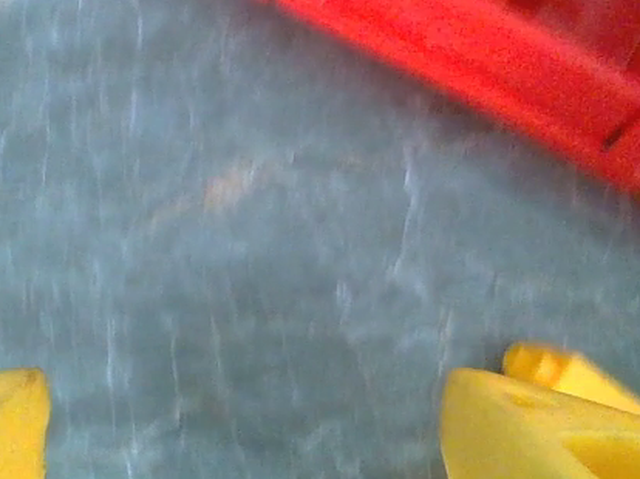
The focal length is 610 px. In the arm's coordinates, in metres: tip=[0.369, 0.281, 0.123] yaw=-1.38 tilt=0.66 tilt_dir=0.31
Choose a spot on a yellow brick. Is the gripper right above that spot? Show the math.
Yellow brick: pixel (571, 374)
Spot straight below the gripper: (276, 342)
Error right in the image ≈ 0.080 m
Error up in the image ≈ -0.006 m
Image right, in the arm's axes = (cos(yaw), sin(yaw)) = (cos(-1.38), sin(-1.38)) = (0.190, -0.982)
Image up, in the arm's axes = (-sin(yaw), cos(yaw)) = (0.982, 0.190)
Move = error right · image right + error up · image up = 0.080 · (0.190, -0.982) + (-0.006) · (0.982, 0.190) = (0.009, -0.080) m
New position = tip + move = (0.369, 0.281) + (0.009, -0.080) = (0.378, 0.201) m
Length of the move = √(0.009² + (-0.080)²) = 0.081 m
Lined up (within 0.02 m)? 0.081 ≥ 0.02, so no
